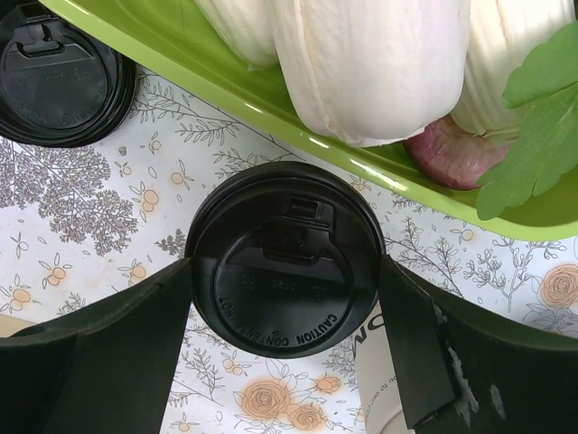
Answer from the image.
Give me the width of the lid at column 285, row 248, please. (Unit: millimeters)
I'd estimate 79 mm.
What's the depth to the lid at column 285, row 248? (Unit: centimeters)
Roughly 13.7 cm.
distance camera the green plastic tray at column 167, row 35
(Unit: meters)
0.219 m from the camera.
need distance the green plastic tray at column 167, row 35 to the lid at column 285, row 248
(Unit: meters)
About 0.167 m apart.
